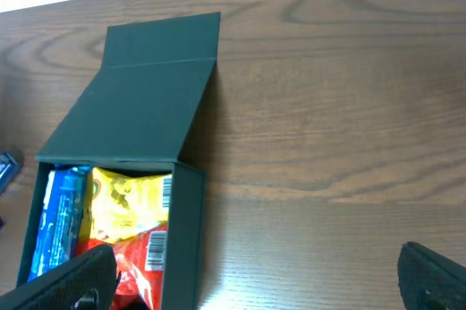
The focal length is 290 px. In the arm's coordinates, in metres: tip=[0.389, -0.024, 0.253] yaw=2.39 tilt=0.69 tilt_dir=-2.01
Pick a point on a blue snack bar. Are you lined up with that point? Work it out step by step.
Blue snack bar: at (60, 222)
Spot straight below the gripper: (307, 235)
Error right in the picture: about -0.287 m
Error up in the picture: about 0.013 m
Picture right, in the arm's axes = (cos(yaw), sin(yaw)) = (cos(2.39), sin(2.39)) = (-0.731, 0.683)
Picture up, in the arm's axes = (-sin(yaw), cos(yaw)) = (-0.683, -0.731)
Move = error right * picture right + error up * picture up = -0.287 * (-0.731, 0.683) + 0.013 * (-0.683, -0.731) = (0.201, -0.206) m
Target = tip + move = (0.389, -0.024) + (0.201, -0.206) = (0.590, -0.230) m
Length of the move = sqrt(0.201^2 + (-0.206)^2) = 0.288 m
Lined up (within 0.02 m)? 0.288 >= 0.02, so no
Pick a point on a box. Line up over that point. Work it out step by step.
Box: at (122, 132)
Spot straight below the gripper: (307, 235)
Error right in the picture: about -0.216 m
Error up in the picture: about 0.121 m
Picture right, in the arm's axes = (cos(yaw), sin(yaw)) = (cos(2.39), sin(2.39)) = (-0.731, 0.683)
Picture up, in the arm's axes = (-sin(yaw), cos(yaw)) = (-0.683, -0.731)
Move = error right * picture right + error up * picture up = -0.216 * (-0.731, 0.683) + 0.121 * (-0.683, -0.731) = (0.075, -0.236) m
Target = tip + move = (0.389, -0.024) + (0.075, -0.236) = (0.464, -0.260) m
Length of the move = sqrt(0.075^2 + (-0.236)^2) = 0.248 m
Already lined up (within 0.02 m)? 0.248 >= 0.02, so no
